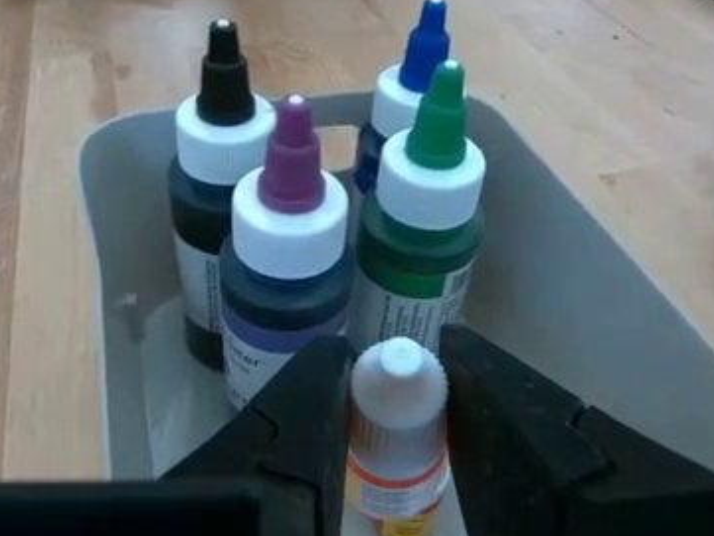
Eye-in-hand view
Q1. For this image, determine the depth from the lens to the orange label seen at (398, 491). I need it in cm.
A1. 10.6 centimetres

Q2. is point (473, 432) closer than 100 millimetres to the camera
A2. yes

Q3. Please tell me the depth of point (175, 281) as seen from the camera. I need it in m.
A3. 0.242 metres

